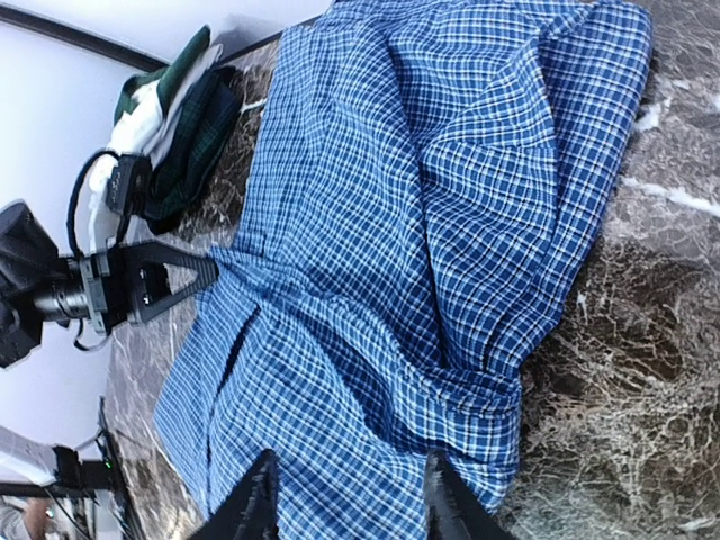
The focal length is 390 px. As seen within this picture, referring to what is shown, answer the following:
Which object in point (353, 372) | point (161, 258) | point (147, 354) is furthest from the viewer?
point (147, 354)

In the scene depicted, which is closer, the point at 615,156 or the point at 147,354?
the point at 615,156

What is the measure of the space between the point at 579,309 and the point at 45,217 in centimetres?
81.3

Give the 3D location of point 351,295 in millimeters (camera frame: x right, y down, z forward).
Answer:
(1, 12, 187)

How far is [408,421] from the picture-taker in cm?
13.6

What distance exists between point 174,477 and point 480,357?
394 millimetres

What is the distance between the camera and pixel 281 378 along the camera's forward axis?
0.601ft

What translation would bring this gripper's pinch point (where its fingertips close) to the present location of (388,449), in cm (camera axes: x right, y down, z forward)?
(1.5, 1.7, 4.5)

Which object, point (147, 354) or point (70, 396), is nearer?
point (147, 354)

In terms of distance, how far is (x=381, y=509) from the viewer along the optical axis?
138 millimetres

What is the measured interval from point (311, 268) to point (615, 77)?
0.177 meters

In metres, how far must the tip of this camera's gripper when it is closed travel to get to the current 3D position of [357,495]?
0.068

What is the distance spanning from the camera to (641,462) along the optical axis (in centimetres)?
10.0

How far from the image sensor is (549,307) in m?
0.130

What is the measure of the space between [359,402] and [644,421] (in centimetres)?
11.3

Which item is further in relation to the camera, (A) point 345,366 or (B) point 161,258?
(B) point 161,258

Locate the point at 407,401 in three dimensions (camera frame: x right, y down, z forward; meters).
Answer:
(0.022, 0.049, 0.138)

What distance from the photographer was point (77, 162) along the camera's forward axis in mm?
591

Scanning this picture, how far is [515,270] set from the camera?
13.9 centimetres

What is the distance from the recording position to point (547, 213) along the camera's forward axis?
5.29 inches

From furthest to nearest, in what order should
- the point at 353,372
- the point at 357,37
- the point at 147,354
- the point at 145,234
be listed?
the point at 145,234 → the point at 147,354 → the point at 357,37 → the point at 353,372

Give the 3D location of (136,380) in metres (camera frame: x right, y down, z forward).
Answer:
(-0.322, 0.166, 0.505)

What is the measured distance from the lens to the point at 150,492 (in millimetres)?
425

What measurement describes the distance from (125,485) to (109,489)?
69 millimetres

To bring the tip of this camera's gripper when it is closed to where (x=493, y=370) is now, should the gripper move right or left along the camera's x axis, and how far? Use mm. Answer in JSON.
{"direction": "right", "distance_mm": 52}

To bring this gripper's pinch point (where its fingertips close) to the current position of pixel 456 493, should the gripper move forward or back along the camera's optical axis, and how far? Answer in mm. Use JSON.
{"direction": "back", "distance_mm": 24}

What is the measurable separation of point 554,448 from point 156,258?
29.0cm
